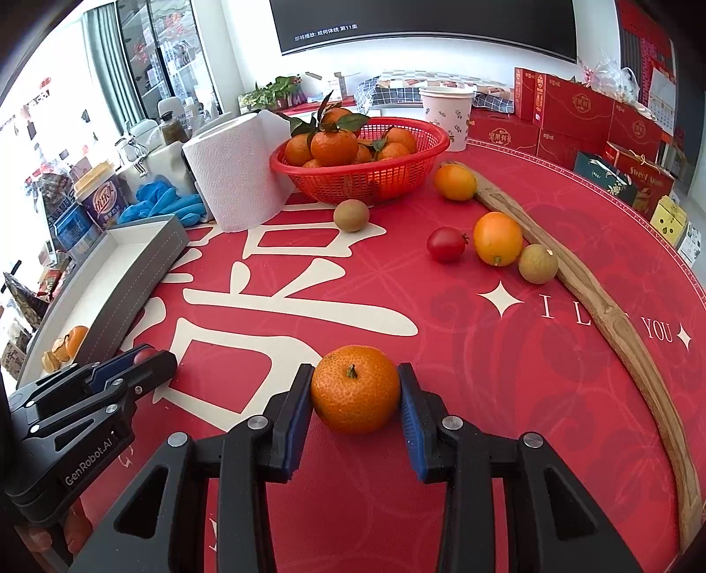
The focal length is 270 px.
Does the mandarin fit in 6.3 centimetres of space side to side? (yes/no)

yes

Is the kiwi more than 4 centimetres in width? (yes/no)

no

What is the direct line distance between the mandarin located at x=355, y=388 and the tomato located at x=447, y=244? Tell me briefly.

approx 11.0 centimetres

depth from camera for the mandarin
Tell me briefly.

9.3 centimetres or so.

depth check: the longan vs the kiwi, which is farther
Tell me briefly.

I think the kiwi.

